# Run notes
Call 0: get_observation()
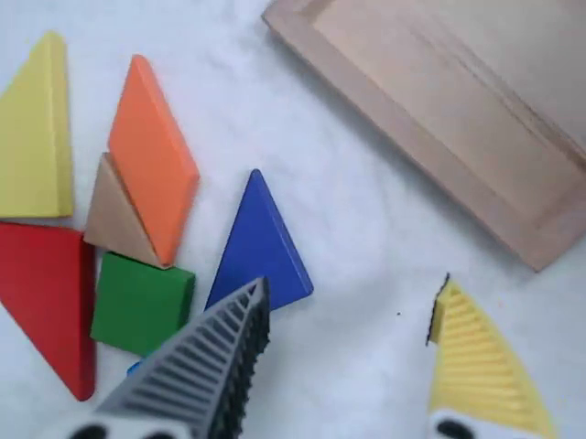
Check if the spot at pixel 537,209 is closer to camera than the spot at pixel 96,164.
Yes.

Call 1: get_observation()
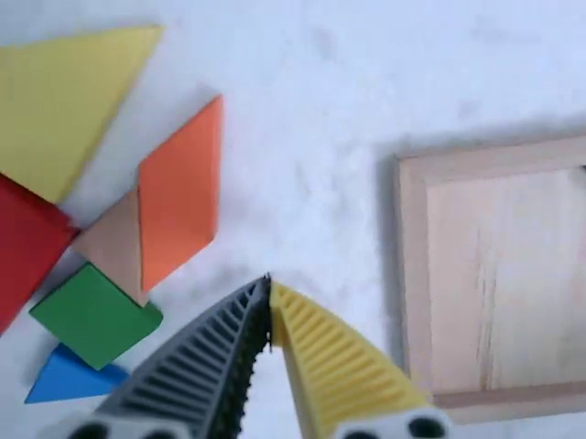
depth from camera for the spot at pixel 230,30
About 128 mm from the camera.

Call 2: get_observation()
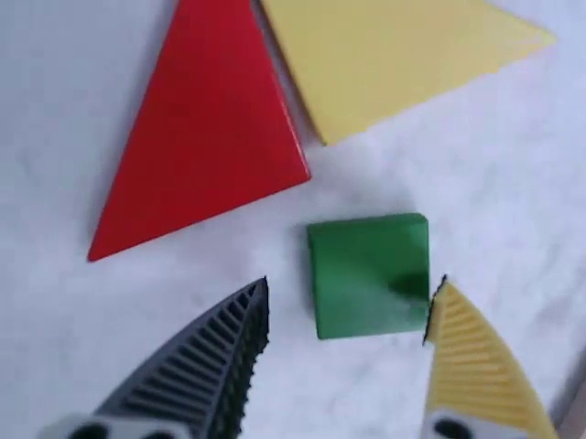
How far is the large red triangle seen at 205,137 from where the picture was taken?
I'd say 111 mm.

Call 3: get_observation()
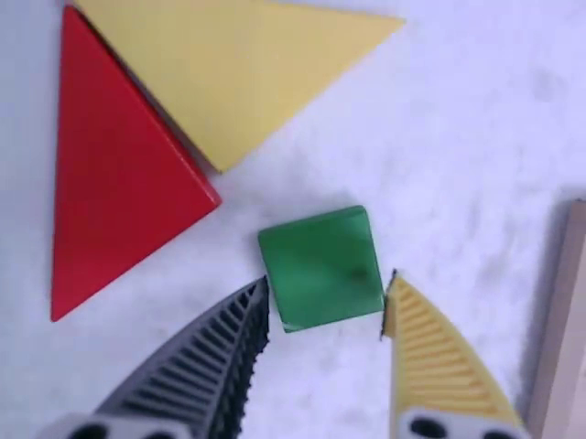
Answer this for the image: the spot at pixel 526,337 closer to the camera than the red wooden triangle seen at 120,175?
No.

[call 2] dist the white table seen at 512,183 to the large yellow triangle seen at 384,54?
About 58 mm apart.

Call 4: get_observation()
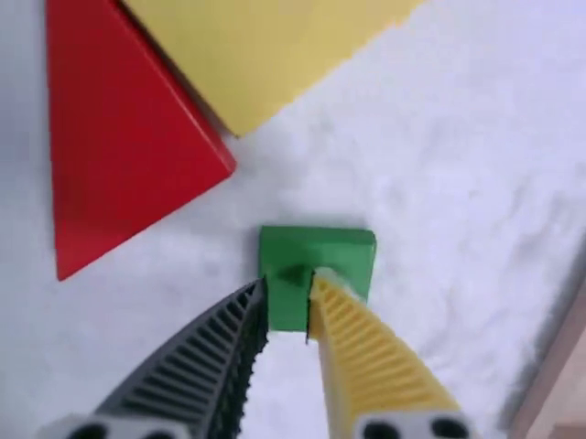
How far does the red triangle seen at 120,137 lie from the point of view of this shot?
109 mm, roughly.

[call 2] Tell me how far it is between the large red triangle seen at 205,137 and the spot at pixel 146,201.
24 mm or so.

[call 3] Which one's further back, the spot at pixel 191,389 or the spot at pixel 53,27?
Looks like the spot at pixel 53,27.

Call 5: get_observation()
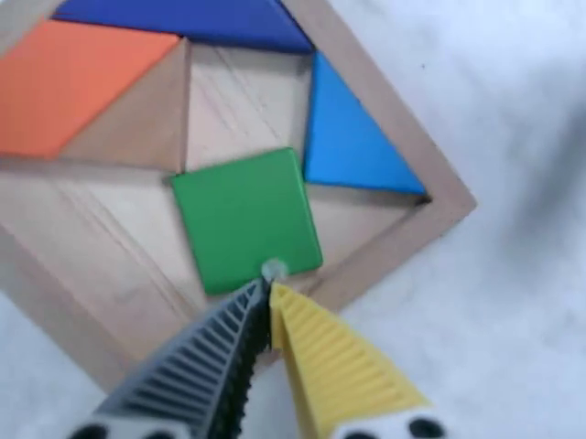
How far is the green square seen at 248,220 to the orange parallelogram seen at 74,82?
Just about 58 mm.

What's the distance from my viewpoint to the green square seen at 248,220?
Close to 121 mm.

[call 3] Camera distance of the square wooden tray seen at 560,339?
Around 142 mm.

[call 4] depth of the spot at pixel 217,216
129 mm from the camera.

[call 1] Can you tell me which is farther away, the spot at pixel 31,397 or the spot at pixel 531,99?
That would be the spot at pixel 31,397.

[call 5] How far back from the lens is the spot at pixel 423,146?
The depth is 115 mm.

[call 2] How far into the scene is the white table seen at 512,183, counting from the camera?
About 128 mm.

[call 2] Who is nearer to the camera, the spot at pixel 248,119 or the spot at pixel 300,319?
Should be the spot at pixel 248,119.

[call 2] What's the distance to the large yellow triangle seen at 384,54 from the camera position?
Maybe 109 mm.

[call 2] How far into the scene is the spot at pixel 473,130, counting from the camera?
Approximately 123 mm.

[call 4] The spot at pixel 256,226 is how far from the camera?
The camera is 131 mm from the spot at pixel 256,226.

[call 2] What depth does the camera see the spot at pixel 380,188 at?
About 126 mm from the camera.

